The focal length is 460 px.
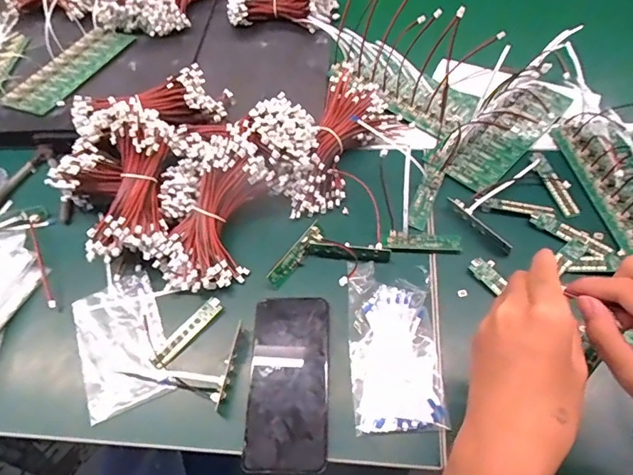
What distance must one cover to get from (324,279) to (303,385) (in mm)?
113

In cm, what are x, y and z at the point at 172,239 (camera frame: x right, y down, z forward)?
(-14.8, 0.2, 47.3)

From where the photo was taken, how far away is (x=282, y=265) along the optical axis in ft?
1.558

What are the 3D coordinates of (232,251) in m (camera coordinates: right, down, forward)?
(-0.090, 0.015, 0.496)

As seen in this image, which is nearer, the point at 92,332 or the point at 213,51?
the point at 92,332

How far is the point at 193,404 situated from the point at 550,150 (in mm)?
477

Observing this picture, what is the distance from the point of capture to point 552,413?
24.0 centimetres

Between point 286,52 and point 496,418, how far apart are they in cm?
55.7

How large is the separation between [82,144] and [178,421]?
322 mm

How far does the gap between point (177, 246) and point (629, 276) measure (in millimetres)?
380

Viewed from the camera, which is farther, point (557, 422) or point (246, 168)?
point (246, 168)

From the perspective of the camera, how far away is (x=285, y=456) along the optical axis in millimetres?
385

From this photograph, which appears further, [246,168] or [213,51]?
[213,51]

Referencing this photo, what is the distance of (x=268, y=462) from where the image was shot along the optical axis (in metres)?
0.383

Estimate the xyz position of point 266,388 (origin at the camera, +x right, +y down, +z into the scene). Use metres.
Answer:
(-0.045, 0.136, 0.414)

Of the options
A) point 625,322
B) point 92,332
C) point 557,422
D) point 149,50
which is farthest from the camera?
point 149,50

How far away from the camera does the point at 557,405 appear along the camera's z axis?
0.241m

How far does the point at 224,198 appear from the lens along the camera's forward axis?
1.595 feet

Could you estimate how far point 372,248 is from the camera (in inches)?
18.50

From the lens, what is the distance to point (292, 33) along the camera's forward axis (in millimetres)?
659

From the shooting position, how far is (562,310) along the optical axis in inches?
9.91

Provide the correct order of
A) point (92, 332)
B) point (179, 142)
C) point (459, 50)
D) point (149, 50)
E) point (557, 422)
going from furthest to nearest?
point (459, 50)
point (149, 50)
point (179, 142)
point (92, 332)
point (557, 422)

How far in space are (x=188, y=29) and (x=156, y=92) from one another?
0.669 ft
